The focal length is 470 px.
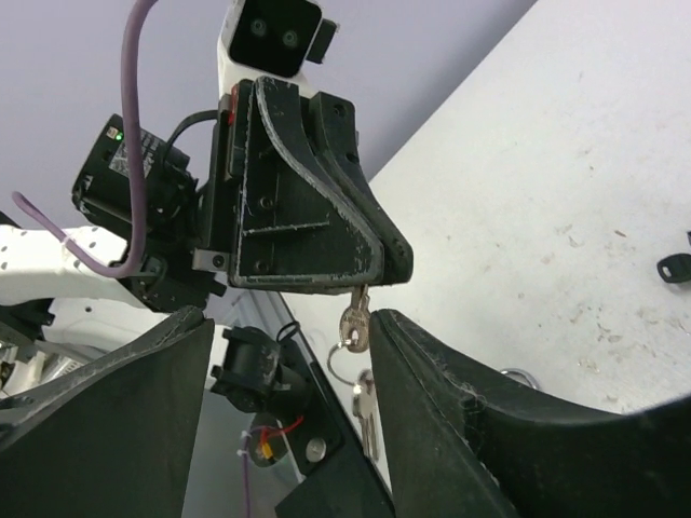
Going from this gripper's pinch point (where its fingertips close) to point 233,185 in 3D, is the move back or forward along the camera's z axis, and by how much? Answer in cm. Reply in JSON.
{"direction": "forward", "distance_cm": 7.3}

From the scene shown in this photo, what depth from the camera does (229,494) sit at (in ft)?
2.038

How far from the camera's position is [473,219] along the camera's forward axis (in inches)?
24.40

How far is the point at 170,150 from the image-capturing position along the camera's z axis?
0.275 metres

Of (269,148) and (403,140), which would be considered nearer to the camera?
(269,148)

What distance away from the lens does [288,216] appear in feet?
0.670

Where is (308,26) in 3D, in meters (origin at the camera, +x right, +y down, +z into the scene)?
(-0.019, -0.120, 0.240)

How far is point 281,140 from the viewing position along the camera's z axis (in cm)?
19.9

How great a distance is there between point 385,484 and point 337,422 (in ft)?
0.324

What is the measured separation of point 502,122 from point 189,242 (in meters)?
0.529

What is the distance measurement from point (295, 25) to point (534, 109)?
0.509 meters

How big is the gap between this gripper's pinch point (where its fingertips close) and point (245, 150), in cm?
10.1

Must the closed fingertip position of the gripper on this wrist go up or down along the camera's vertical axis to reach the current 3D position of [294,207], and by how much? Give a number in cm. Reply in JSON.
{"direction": "up", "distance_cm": 4.0}

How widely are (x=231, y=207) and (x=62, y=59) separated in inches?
20.92

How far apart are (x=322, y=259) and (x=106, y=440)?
120mm

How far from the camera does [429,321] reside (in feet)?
1.894

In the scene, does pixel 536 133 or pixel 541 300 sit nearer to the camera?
pixel 541 300

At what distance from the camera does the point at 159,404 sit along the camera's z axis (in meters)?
0.093

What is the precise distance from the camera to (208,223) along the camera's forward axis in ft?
0.723

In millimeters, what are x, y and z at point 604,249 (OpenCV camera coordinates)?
(256, -9, 491)

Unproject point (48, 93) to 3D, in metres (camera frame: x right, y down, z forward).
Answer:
(-0.399, -0.223, 0.587)

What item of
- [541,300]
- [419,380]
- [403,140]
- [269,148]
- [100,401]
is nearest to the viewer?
[100,401]

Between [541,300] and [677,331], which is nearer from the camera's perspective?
[677,331]

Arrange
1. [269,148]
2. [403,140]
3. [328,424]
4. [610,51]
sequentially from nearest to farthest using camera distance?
1. [269,148]
2. [328,424]
3. [610,51]
4. [403,140]

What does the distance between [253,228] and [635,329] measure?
379mm

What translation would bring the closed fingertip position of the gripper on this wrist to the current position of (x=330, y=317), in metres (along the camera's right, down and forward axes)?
(-0.004, 0.068, 0.540)

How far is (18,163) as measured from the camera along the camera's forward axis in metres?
0.610
